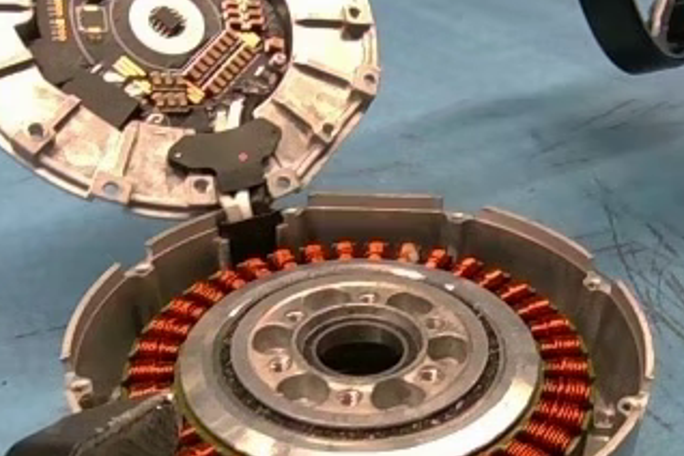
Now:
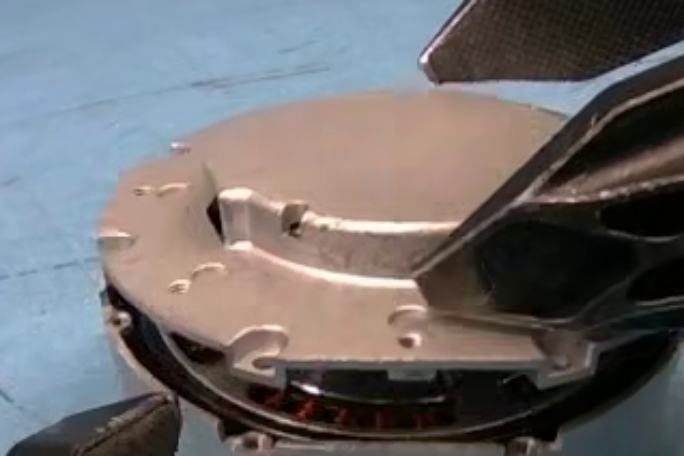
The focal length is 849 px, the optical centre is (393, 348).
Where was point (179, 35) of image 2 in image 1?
hidden
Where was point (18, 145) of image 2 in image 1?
out of view
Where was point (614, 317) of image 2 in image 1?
moved
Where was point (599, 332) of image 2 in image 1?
moved
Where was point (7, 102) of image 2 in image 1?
out of view
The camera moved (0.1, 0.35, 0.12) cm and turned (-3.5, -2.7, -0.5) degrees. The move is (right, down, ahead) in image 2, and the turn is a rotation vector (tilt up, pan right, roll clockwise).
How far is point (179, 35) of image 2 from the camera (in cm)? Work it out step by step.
Same point in image 1: hidden, so can't triangulate
Depth by eye ≈ 30.1 cm
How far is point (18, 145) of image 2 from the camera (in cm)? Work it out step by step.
Same point in image 1: out of view, so can't triangulate
Depth by eye ≈ 23.6 cm
